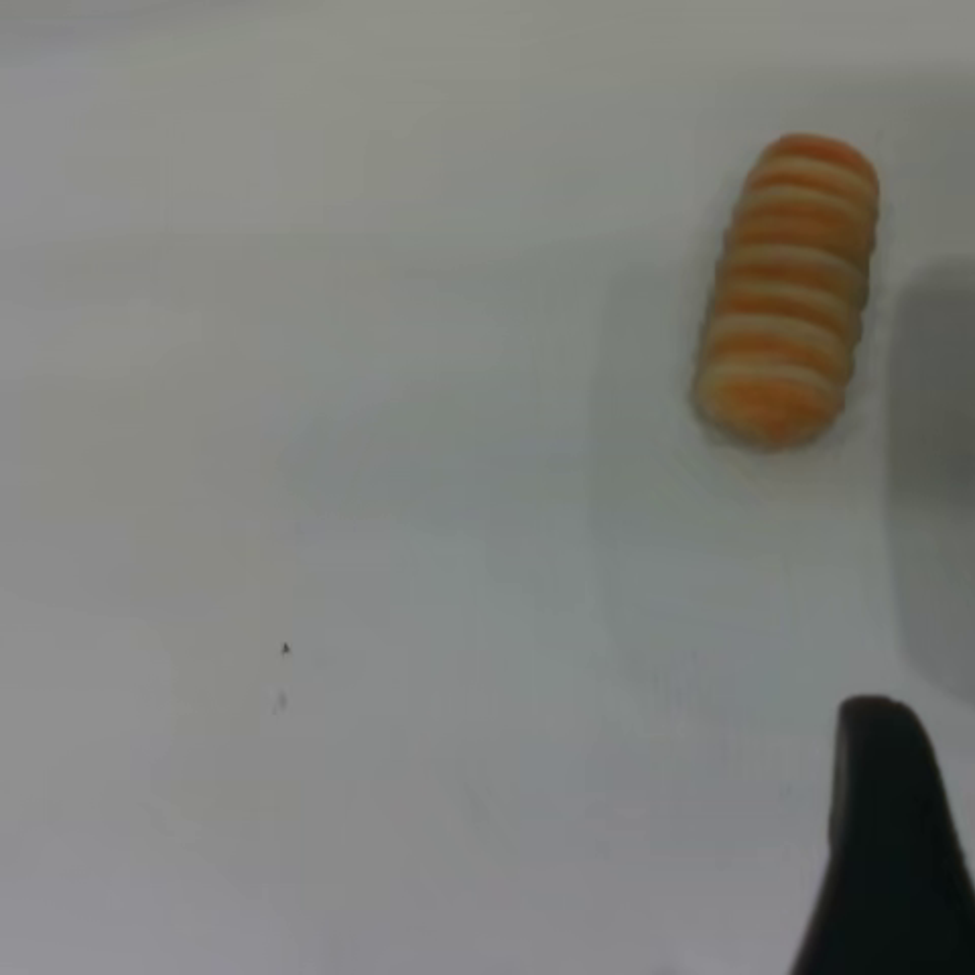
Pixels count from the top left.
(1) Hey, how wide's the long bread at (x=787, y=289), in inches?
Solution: 2.5 inches
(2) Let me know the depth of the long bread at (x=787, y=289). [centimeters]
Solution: 51.3 centimeters
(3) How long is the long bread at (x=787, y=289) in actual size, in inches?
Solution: 5.7 inches
